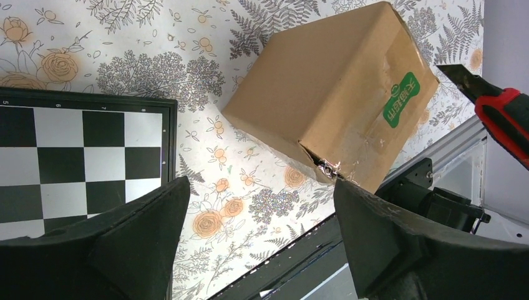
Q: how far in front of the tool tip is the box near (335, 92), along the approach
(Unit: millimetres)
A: 64 mm
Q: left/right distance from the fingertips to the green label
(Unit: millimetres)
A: right by 112 mm
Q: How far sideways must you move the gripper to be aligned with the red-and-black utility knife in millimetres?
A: right by 131 mm
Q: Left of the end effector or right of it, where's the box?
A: right
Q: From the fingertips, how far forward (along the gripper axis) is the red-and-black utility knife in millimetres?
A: 32 mm
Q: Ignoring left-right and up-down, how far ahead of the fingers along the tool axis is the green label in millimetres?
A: 90 mm
